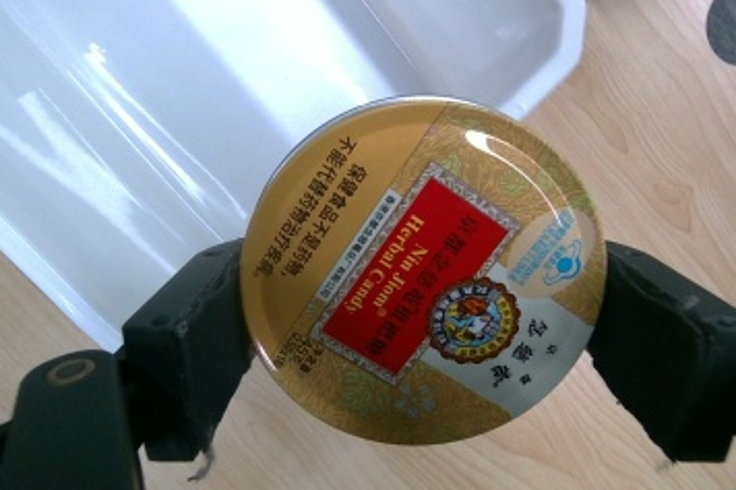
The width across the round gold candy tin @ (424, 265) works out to 6.6 cm.
